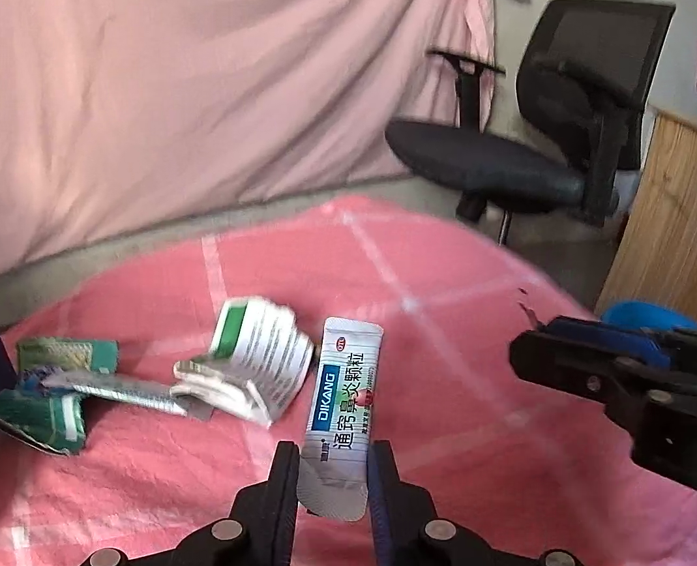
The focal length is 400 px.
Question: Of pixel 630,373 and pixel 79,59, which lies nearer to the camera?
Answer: pixel 630,373

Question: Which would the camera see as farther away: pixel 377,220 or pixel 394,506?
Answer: pixel 377,220

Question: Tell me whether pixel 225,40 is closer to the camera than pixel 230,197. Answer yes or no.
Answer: yes

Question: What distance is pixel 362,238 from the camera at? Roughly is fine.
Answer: approx. 0.28m

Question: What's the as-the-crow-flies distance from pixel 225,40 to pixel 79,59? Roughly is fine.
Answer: approx. 0.36m

